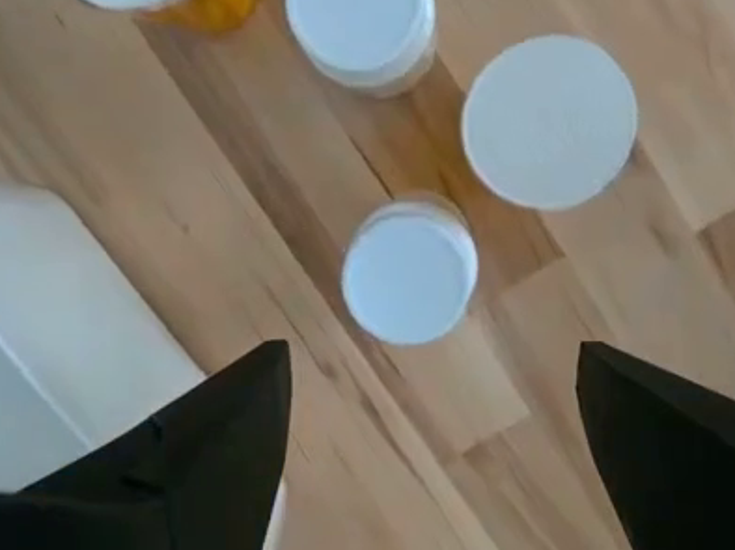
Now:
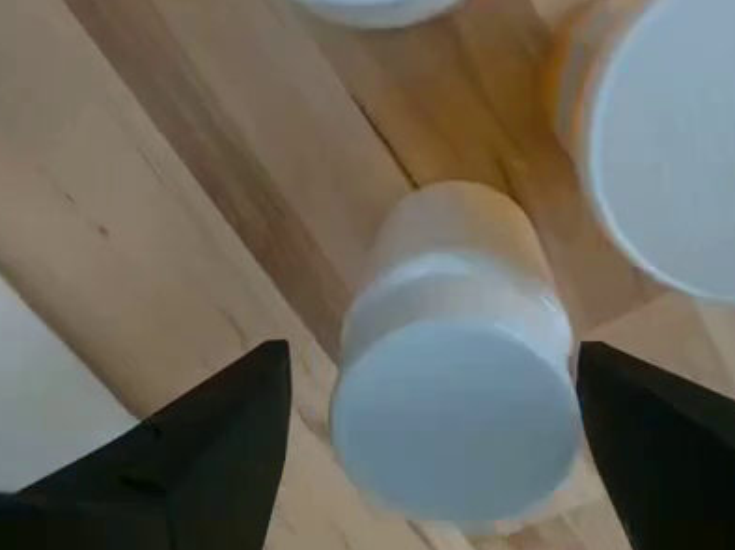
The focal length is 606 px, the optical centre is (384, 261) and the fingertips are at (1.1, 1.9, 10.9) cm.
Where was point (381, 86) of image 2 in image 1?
[370, 133]
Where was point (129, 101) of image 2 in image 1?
[210, 143]
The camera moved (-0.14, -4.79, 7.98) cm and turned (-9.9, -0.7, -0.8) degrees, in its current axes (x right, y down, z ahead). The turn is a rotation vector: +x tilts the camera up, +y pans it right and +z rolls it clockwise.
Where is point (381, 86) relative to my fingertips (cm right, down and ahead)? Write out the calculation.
Same point in image 1: (370, 133)
Lens distortion: small
With the camera's turn undone = (370, 133) rotated by (9.9, 0.7, 0.8) degrees = (380, 18)
Disparity in y = 18 - 86 = -68 px
Pixels from centre = 18 - 261 = -243 px
Depth = (focal length * move down - pixels from centre * move ahead) / disparity = (606 * (-4.79) - (-243) * 7.98) / (-68) = (-2902.74 - (-1939.14)) / (-68) = -963.6 / (-68) = 14.2 cm
Right of the camera = (x - centre x) * depth / focal length = (381 - 384) * 14.2 / 606 = -0.1 cm
Down from the camera = (y - centre y) * depth / focal length = (86 - 261) * 14.2 / 606 = -4.1 cm
Offset = (right, down, depth) - fingertips = (-0.1, -4.1, 14.2) - (1.1, 1.9, 10.9) = (-1.2, -6.0, 3.3) cm
Between the fingers? no
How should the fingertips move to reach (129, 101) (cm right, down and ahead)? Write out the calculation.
Same point in image 1: (210, 143)
Lens distortion: small
With the camera's turn undone = (210, 143) rotated by (9.9, 0.7, 0.8) degrees = (212, 27)
Disparity in x = 212 - 129 = 83 px
Pixels from centre = 212 - 384 = -172 px
Depth = (focal length * move right - pixels from centre * move ahead) / disparity = (606 * (-0.14) - (-172) * 7.98) / 83 = (-84.84 - (-1372.56)) / 83 = 1287.72 / 83 = 15.5 cm
Right of the camera = (x - centre x) * depth / focal length = (129 - 384) * 15.5 / 606 = -6.5 cm
Down from the camera = (y - centre y) * depth / focal length = (101 - 261) * 15.5 / 606 = -4.1 cm
Offset = (right, down, depth) - fingertips = (-6.5, -4.1, 15.5) - (1.1, 1.9, 10.9) = (-7.6, -6.0, 4.6) cm
Between the fingers? no
